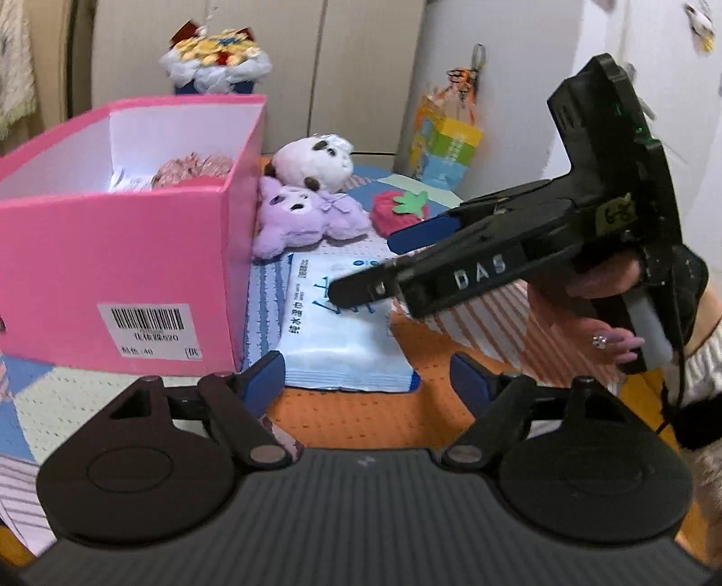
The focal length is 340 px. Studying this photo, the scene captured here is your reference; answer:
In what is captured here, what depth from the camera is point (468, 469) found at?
2.12 inches

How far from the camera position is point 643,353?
0.152 metres

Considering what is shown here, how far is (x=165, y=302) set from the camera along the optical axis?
129mm

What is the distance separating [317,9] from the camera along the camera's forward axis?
0.768 meters

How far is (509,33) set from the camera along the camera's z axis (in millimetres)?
616

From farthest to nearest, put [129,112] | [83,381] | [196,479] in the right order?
[129,112] > [83,381] > [196,479]

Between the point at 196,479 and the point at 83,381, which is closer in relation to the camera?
the point at 196,479

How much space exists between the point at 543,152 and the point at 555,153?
27 mm

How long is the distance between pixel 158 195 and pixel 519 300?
28.7 centimetres

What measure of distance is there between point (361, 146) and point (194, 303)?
43.42 inches

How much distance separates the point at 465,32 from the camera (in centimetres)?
77.0

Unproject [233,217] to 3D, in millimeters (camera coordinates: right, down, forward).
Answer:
(-57, -27, 137)

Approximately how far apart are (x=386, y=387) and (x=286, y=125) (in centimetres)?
100.0

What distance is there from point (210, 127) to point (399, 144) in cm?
96.6

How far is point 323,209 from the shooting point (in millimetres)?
289

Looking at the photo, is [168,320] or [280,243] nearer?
[168,320]

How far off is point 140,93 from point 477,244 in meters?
1.039

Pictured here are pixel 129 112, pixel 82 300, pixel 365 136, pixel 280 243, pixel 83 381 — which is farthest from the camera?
pixel 365 136

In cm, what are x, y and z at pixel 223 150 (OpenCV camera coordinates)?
(-16.2, -14.8, 34.6)

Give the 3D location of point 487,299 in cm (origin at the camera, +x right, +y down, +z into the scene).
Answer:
(10.6, 1.8, 27.8)

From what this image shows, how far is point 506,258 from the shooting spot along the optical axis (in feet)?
0.405

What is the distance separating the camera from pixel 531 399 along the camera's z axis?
3.33 inches

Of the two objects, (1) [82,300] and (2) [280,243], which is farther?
(2) [280,243]
